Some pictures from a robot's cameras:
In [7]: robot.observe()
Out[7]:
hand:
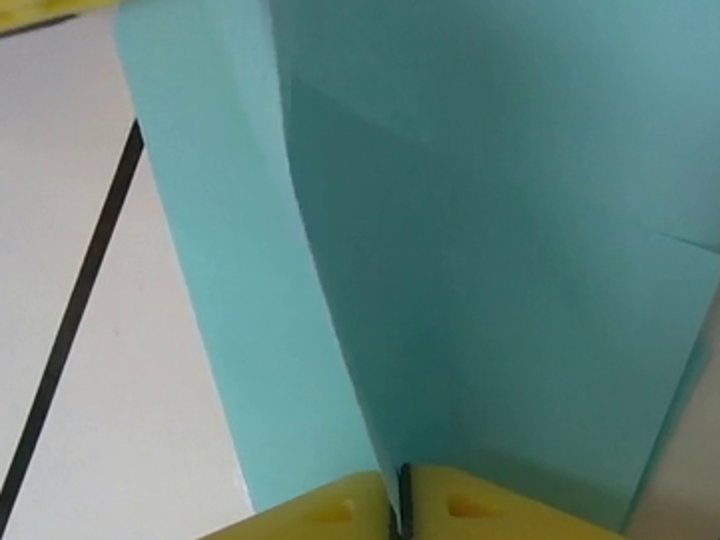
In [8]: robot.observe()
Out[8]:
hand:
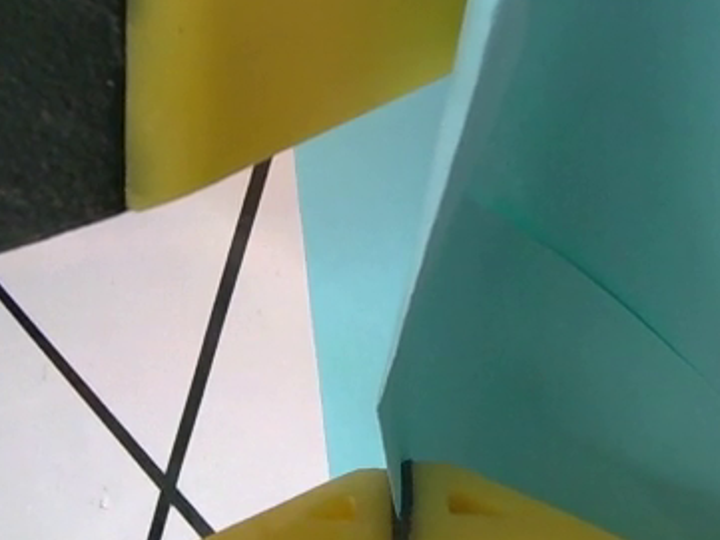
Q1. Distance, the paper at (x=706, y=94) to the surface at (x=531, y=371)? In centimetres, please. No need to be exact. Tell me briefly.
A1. Roughly 4 centimetres.

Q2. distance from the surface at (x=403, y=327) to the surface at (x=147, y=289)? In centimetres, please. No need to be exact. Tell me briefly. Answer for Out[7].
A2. Just about 5 centimetres.

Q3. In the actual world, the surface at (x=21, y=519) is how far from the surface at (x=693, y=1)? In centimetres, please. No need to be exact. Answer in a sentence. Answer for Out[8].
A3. I get 20 centimetres.

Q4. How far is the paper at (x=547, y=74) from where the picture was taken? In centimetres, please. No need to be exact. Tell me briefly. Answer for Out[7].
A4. Close to 9 centimetres.

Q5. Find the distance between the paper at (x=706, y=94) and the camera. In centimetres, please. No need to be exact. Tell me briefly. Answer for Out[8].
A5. Maybe 9 centimetres.

